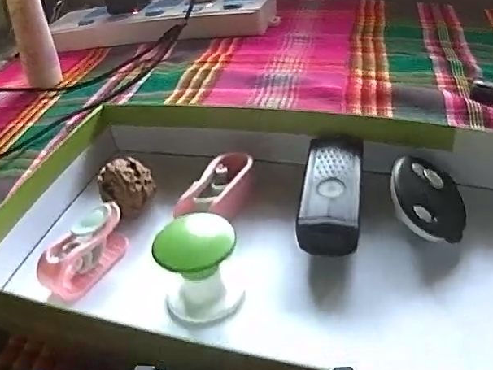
(1) Does the black remote at pixel (x=330, y=189) have a width larger than 1 cm? Yes or no?
Solution: yes
(2) closer to camera: the black remote at pixel (x=330, y=189) or the box at pixel (x=447, y=335)?
Solution: the box
